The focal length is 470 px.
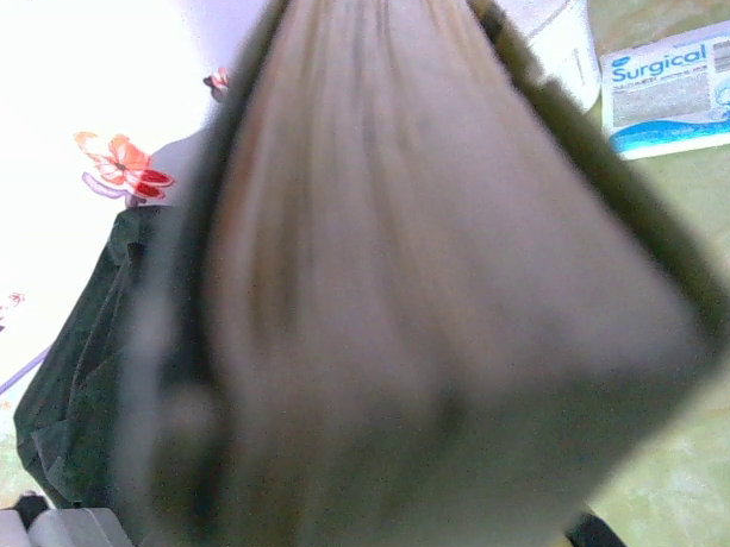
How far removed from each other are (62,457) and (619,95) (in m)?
0.516

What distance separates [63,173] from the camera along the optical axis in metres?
0.519

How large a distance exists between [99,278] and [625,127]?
1.673ft

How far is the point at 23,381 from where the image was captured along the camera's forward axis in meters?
0.684

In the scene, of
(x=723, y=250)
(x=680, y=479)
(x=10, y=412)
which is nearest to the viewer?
(x=680, y=479)

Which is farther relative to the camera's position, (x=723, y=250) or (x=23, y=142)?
(x=23, y=142)

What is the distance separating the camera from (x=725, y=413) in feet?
0.759

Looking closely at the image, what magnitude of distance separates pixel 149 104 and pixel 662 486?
1.791 feet

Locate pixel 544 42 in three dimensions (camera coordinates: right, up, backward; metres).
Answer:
(0.114, 0.146, -0.291)

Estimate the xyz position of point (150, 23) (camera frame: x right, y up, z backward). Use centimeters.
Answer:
(-20.5, 24.0, -44.2)

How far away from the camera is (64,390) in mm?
441

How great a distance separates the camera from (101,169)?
529mm

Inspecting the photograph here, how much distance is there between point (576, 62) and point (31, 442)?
56.4 cm

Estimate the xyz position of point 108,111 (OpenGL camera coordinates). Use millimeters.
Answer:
(-270, 172, -486)

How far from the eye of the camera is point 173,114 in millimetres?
508

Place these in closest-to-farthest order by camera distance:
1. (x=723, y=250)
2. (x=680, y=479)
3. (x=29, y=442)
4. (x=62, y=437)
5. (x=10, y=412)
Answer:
(x=680, y=479), (x=723, y=250), (x=62, y=437), (x=29, y=442), (x=10, y=412)

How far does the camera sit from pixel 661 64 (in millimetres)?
326

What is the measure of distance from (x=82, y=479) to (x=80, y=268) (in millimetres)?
340

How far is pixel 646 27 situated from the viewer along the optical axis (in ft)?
1.181

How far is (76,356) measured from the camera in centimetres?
45.7

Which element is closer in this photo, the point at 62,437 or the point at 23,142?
the point at 62,437

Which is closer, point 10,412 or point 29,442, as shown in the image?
point 29,442

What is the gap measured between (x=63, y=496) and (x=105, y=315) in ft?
0.526
